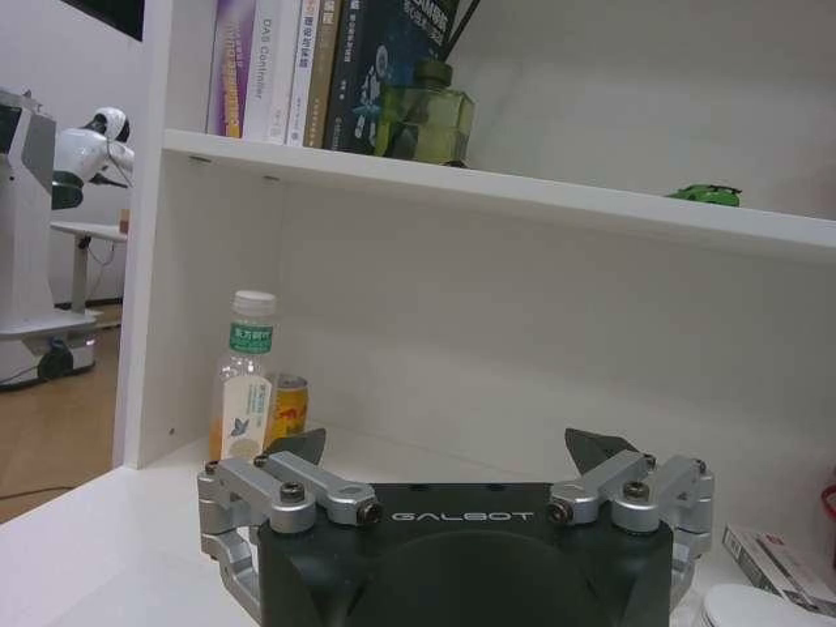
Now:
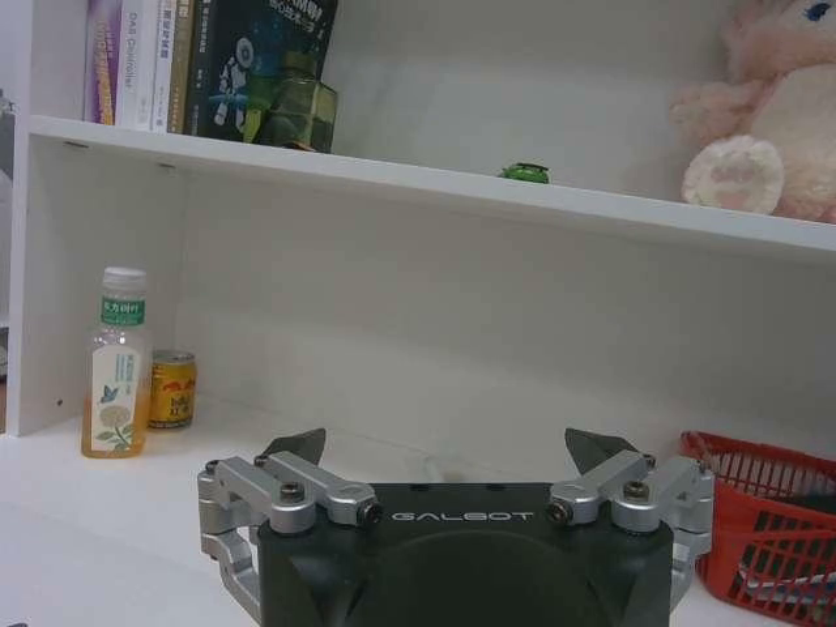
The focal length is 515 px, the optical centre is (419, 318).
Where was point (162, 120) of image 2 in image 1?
[298, 133]
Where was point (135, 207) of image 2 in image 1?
[242, 222]
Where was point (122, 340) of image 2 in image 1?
[250, 368]
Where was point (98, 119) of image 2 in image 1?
[223, 132]
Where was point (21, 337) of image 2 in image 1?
[144, 362]
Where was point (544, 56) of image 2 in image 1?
[687, 65]
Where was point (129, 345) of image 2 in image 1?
[261, 374]
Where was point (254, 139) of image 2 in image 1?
[385, 152]
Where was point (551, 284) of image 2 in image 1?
[688, 305]
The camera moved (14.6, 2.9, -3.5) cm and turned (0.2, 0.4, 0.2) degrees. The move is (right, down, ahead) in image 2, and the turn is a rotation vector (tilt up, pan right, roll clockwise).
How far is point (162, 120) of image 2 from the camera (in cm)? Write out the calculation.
Match in image 1: (298, 133)
Lens distortion: small
With the camera's turn undone = (298, 133) rotated by (-0.2, -0.4, -0.2) degrees = (294, 135)
Shift in x = 294 − 162 = 132 px
Pixels from centre = 294 − 419 = -125 px
Depth = (focal length × move right − pixels from centre × move ahead) / shift = (515 × 14.6 − (-125) × (-3.5)) / 132 = (7519 − 437.5) / 132 = 7081.5 / 132 = 53.6 cm
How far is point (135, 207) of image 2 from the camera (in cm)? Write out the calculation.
Match in image 1: (242, 222)
Lens distortion: small
With the camera's turn undone = (242, 222) rotated by (-0.2, -0.4, -0.2) degrees = (238, 224)
Shift in x = 238 − 135 = 103 px
Pixels from centre = 238 − 419 = -181 px
Depth = (focal length × move right − pixels from centre × move ahead) / shift = (515 × 14.6 − (-181) × (-3.5)) / 103 = (7519 − 633.5) / 103 = 6885.5 / 103 = 66.8 cm
